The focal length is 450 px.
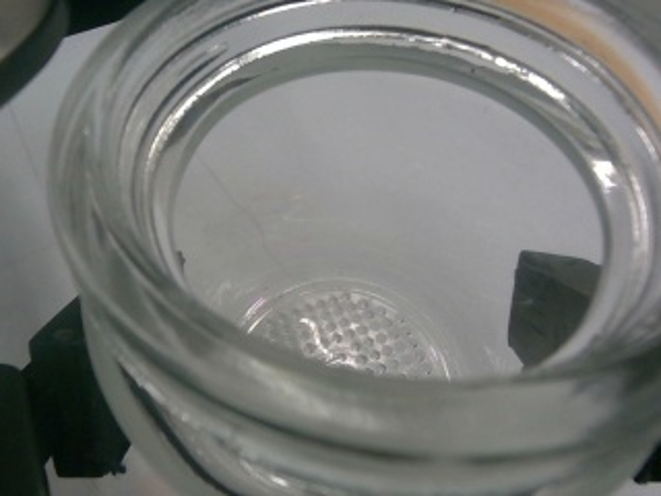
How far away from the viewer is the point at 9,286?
220 millimetres

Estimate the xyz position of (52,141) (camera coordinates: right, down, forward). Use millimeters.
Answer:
(-187, -72, 292)

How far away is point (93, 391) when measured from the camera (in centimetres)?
6.7

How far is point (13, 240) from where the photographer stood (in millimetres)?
239

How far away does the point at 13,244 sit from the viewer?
0.777 ft

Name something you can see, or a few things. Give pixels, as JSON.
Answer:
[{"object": "clear glass jar", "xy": [180, 342]}]

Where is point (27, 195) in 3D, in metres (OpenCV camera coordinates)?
(-0.183, -0.032, 0.261)

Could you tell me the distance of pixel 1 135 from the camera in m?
0.30

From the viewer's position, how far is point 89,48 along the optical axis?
370 mm

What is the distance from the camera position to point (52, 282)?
221mm

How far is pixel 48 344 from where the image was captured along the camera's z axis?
0.06m

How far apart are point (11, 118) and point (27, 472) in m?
0.35
